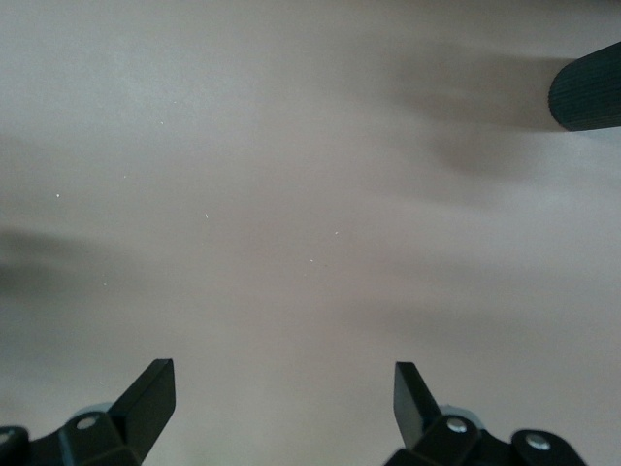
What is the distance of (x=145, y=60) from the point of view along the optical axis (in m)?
0.505

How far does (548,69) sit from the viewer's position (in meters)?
0.500

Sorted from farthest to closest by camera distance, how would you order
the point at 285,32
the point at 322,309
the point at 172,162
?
the point at 322,309, the point at 172,162, the point at 285,32

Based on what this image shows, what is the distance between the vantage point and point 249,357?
0.592 m

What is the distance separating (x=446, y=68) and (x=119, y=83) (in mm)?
446

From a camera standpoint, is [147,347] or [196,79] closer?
[196,79]

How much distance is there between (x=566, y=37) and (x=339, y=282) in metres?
0.452

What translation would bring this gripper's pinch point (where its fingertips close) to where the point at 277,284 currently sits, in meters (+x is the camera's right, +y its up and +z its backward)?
(-0.043, -0.016, -0.403)

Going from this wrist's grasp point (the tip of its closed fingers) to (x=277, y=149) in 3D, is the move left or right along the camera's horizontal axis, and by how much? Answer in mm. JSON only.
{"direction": "left", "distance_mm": 40}

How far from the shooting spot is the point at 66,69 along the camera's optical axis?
50.9 cm

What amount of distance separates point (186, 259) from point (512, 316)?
50.2 cm

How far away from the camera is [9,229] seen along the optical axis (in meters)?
0.555

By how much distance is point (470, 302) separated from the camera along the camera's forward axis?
56.8cm

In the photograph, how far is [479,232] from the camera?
546 mm

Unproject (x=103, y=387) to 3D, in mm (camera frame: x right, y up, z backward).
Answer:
(-342, -250, -607)

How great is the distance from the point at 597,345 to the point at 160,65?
30.20 inches

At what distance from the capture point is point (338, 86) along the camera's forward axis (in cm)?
50.8

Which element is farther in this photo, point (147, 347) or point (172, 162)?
point (147, 347)

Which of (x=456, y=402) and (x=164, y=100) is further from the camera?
(x=456, y=402)

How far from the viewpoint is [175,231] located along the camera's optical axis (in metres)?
0.552

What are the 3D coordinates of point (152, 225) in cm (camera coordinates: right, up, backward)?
(-23.6, 1.3, -55.1)

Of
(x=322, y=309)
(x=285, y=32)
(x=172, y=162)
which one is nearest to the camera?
(x=285, y=32)

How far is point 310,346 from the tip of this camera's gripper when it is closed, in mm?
438

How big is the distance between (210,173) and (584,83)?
0.477 m

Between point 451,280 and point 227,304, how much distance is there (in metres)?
0.341

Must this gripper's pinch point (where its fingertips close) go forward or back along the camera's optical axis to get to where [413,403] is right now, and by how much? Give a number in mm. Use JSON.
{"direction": "back", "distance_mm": 45}

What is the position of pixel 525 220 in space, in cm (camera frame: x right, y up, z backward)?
(30.8, 2.0, -54.2)
